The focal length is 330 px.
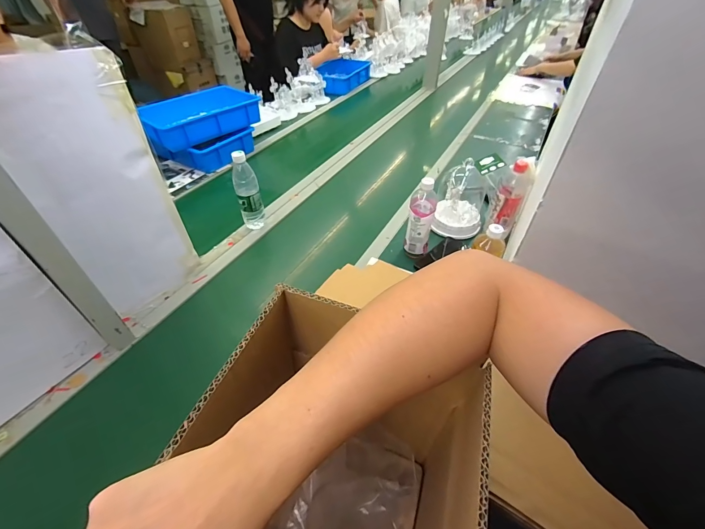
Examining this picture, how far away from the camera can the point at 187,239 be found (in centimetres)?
81.4

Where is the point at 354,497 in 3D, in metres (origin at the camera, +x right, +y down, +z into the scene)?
(0.003, 0.332, 0.471)

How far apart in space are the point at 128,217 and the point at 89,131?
0.572 ft

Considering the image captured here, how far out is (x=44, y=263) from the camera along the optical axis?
0.544 metres

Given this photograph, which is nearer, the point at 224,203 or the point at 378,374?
the point at 378,374

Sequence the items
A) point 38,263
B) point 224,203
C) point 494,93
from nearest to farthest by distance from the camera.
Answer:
point 38,263, point 224,203, point 494,93

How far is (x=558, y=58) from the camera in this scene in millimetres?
2067

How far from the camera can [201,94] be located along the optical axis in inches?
55.39

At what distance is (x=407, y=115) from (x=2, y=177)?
155.8 centimetres

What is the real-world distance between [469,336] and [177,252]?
0.765 meters

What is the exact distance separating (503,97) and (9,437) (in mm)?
2370

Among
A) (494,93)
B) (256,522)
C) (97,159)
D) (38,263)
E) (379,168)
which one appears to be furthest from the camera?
(494,93)

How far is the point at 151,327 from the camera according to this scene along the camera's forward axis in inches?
29.49

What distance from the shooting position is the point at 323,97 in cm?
179.6

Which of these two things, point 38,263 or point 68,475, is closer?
point 38,263

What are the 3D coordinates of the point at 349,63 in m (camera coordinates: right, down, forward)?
(-0.022, -1.294, 2.127)

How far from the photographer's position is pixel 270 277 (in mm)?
1020

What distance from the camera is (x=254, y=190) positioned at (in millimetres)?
934

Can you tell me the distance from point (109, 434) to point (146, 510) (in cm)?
68.0

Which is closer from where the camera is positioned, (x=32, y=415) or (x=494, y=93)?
(x=32, y=415)

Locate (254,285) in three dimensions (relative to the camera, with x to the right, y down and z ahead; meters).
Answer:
(-0.292, 0.064, 0.985)

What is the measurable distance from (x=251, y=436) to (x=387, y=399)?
0.089 meters

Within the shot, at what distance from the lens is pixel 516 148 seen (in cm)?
139.9
